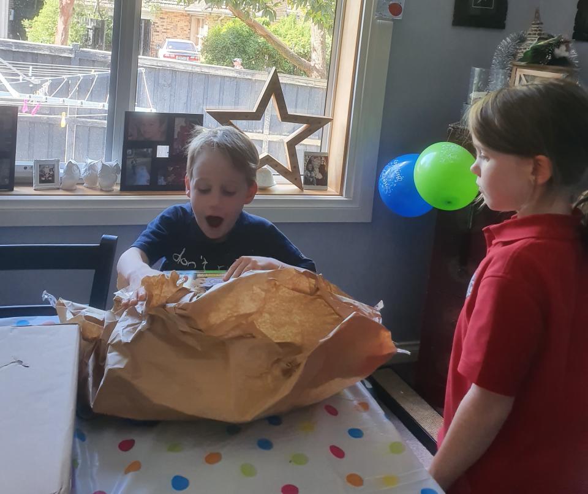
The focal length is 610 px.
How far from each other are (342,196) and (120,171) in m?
0.79

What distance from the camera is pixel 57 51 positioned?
6.40 ft

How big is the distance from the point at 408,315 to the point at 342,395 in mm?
1680

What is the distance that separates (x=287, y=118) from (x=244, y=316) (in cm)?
150

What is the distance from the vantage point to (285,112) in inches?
86.0

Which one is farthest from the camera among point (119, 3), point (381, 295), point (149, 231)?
point (381, 295)

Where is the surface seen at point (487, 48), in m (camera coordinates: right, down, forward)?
(0.73, -0.75, 2.33)

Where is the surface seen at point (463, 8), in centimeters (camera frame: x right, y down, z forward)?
(62, -87, 224)

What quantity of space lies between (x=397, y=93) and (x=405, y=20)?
0.82 ft

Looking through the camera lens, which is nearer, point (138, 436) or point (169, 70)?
point (138, 436)

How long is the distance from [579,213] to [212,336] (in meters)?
0.53

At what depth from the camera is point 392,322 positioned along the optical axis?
2504 millimetres

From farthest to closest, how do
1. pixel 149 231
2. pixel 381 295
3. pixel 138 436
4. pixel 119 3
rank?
pixel 381 295 → pixel 119 3 → pixel 149 231 → pixel 138 436

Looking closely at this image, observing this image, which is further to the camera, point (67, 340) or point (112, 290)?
point (112, 290)

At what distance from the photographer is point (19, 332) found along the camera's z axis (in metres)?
0.79

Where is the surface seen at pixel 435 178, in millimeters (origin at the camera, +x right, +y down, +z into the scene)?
(402, -196, 1753)

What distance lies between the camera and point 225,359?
2.53 ft

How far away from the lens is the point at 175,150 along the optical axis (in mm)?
2080

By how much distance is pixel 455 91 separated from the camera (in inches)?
91.3

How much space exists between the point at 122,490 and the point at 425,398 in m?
1.79

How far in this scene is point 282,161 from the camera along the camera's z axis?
229cm

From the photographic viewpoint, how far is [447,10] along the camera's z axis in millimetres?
2229
